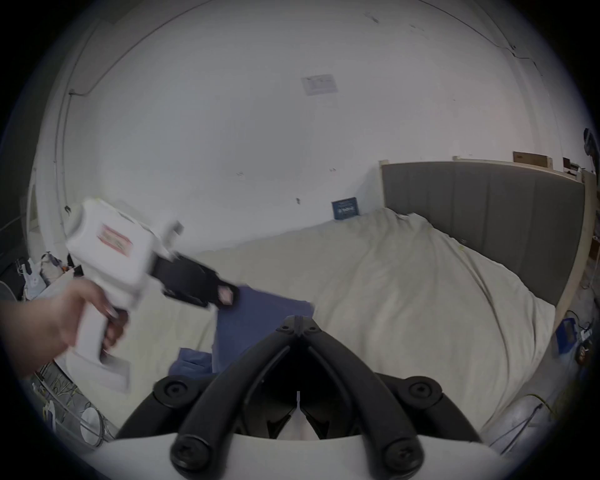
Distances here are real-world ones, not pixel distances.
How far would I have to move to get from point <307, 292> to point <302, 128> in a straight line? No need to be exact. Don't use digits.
One hundred two centimetres
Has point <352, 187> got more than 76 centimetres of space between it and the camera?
Yes
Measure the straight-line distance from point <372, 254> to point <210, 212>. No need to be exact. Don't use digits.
One hundred ten centimetres
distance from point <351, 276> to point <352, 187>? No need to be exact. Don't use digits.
Eighty-three centimetres
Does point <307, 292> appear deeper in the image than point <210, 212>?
No
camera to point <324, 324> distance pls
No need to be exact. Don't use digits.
Thirty-eight centimetres
